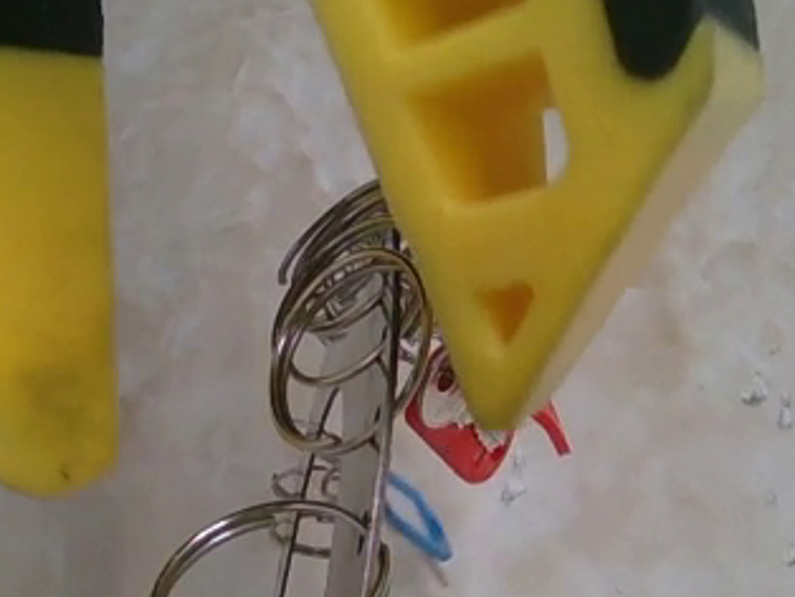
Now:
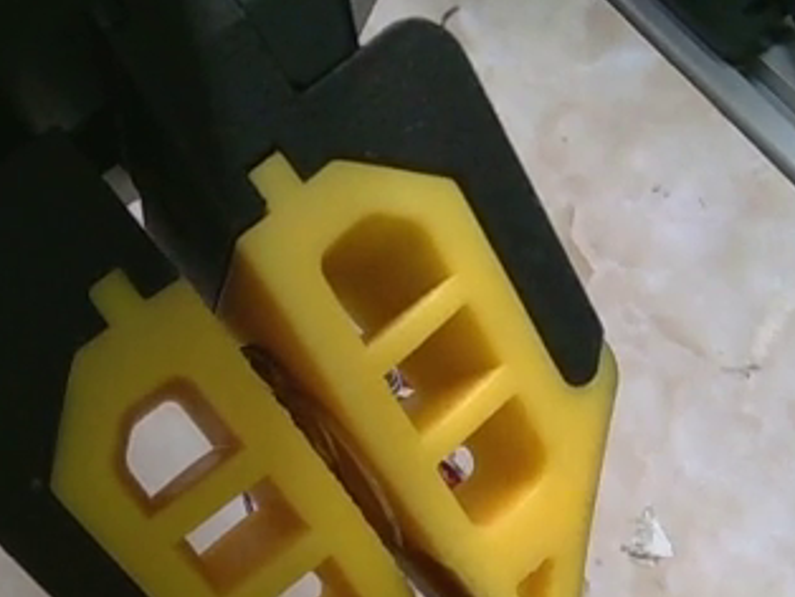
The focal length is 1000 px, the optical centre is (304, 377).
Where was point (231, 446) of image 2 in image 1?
moved
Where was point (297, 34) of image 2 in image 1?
moved
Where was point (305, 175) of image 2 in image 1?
out of view
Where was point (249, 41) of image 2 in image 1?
out of view
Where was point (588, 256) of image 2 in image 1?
out of view
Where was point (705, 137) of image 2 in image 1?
out of view
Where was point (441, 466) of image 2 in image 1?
moved
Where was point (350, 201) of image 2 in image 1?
out of view
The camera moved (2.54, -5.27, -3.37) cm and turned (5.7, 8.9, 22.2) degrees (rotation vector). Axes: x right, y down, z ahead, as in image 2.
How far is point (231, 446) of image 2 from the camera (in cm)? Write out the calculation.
Match in image 1: it moved, so can't triangulate
Estimated depth ~ 8.9 cm
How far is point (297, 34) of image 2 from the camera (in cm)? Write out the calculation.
Match in image 1: it moved, so can't triangulate
Estimated depth ~ 8.2 cm
